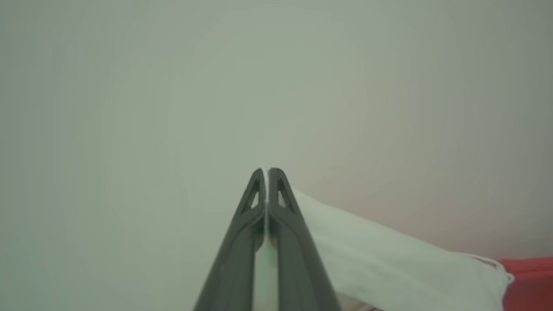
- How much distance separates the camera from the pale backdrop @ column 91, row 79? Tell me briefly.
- Measured from the camera, the pale backdrop @ column 91, row 79 is 0.248 metres away.
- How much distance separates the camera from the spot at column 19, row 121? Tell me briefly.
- Measured from the camera, the spot at column 19, row 121 is 0.239 metres away.
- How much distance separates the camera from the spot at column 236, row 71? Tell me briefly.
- Measured from the camera, the spot at column 236, row 71 is 0.263 metres away.
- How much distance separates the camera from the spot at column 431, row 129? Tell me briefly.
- Measured from the camera, the spot at column 431, row 129 is 0.271 metres away.
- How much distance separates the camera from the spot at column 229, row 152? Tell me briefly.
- Measured from the camera, the spot at column 229, row 152 is 0.265 metres away.
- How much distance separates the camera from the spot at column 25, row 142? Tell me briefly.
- Measured from the camera, the spot at column 25, row 142 is 0.240 metres away.
